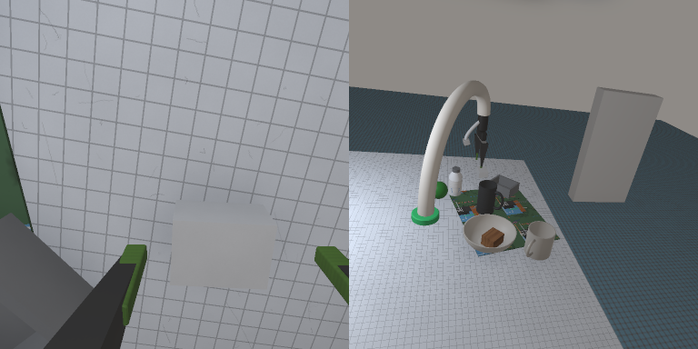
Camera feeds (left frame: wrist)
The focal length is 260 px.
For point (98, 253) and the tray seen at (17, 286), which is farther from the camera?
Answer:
point (98, 253)
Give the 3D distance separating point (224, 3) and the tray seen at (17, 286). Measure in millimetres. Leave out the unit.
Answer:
189
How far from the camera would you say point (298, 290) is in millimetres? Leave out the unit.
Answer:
181
